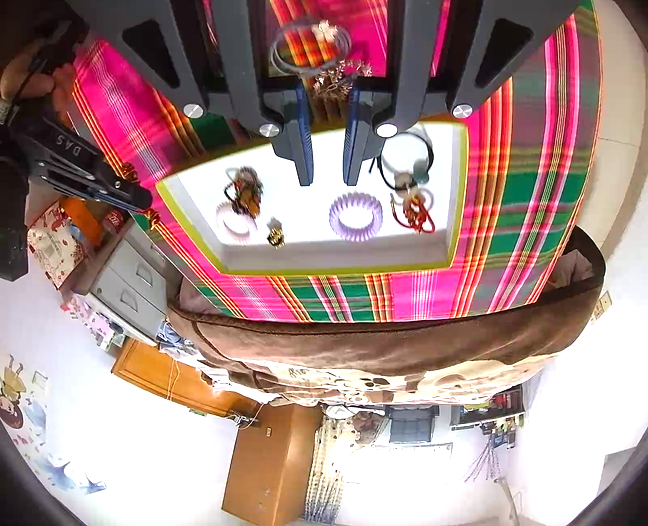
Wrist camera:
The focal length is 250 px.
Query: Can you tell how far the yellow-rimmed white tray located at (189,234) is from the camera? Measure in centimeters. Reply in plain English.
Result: Estimated at 25.8 cm.
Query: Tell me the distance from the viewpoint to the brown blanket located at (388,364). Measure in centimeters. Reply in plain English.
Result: Maybe 74.0 cm.
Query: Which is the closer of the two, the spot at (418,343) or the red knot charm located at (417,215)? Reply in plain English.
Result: The red knot charm located at (417,215) is closer.
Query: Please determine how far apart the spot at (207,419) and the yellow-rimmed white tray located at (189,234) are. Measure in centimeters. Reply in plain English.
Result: approx 208.1 cm
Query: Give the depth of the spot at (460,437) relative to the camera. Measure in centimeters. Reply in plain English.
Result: I'd estimate 176.1 cm.
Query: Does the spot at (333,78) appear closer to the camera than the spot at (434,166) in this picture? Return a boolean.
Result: true
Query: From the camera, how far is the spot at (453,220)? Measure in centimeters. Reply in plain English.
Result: 20.6 cm from the camera.
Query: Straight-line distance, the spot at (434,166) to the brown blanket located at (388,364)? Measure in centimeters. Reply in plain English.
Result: approx 73.4 cm
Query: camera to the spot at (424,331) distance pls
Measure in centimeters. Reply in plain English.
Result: Approximately 60.7 cm.
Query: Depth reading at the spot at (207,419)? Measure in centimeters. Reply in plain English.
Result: Looks like 148.8 cm.
